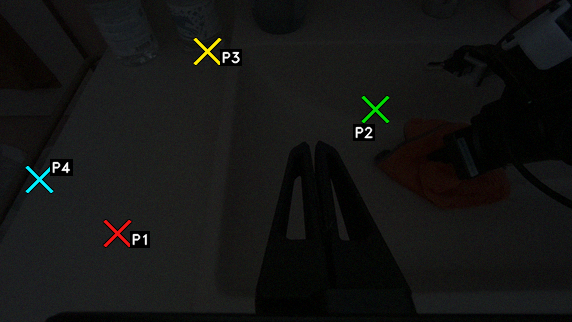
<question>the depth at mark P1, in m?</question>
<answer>0.308 m</answer>
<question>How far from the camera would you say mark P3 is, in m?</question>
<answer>0.448 m</answer>
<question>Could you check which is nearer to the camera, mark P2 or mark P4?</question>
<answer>Mark P4</answer>
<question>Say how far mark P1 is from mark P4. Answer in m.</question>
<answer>0.136 m</answer>
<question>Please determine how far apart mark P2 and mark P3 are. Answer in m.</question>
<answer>0.275 m</answer>
